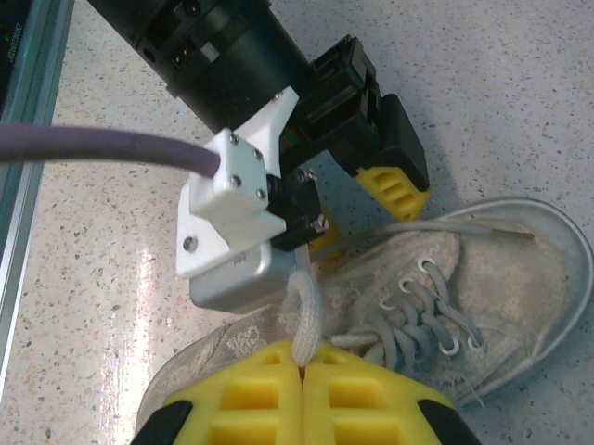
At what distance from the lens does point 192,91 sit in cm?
15.4

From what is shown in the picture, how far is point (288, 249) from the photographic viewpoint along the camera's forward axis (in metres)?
0.118

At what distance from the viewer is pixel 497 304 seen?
17.8 centimetres

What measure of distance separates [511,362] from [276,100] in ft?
0.523

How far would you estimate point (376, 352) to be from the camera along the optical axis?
0.143 metres

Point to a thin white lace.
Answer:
(304, 311)

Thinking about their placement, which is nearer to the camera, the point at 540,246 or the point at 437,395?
the point at 437,395

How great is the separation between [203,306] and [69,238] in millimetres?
177

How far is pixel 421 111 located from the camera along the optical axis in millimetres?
283

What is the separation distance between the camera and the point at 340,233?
240mm

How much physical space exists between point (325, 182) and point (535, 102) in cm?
18.2

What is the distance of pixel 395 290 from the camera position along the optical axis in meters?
0.175

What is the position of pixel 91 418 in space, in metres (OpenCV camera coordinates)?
(-0.117, 0.109, 0.203)

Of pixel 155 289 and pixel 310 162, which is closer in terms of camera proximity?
pixel 155 289

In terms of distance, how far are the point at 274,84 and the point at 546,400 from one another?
21.9cm

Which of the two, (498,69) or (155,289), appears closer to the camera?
(155,289)

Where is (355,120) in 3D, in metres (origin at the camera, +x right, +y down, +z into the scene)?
(0.023, -0.042, 0.146)

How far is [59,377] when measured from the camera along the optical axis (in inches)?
8.35
